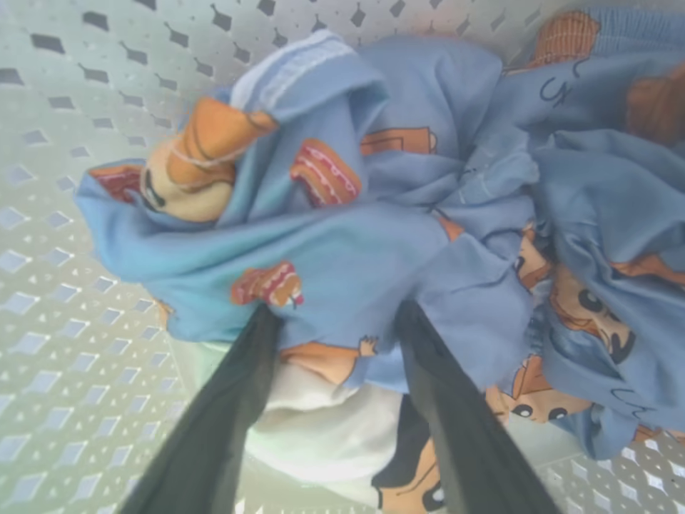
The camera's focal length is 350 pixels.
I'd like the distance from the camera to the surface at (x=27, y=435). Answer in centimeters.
Roughly 10.3cm.
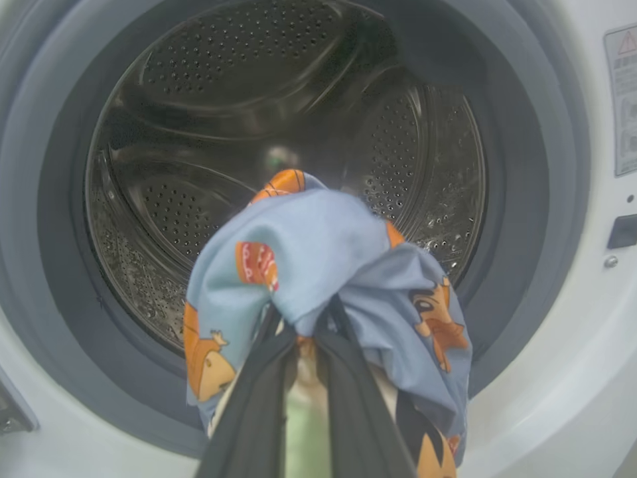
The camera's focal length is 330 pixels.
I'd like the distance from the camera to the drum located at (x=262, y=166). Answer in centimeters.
Roughly 51.1cm.
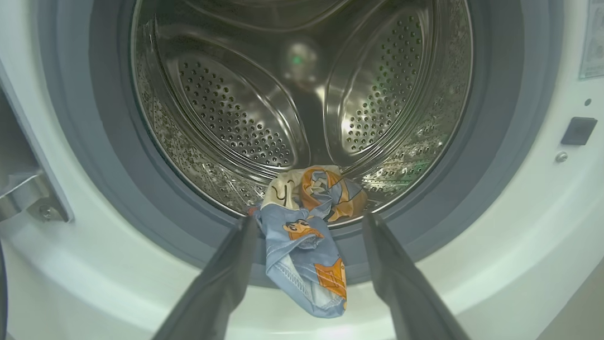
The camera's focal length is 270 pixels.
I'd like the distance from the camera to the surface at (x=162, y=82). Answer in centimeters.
Roughly 51.4cm.
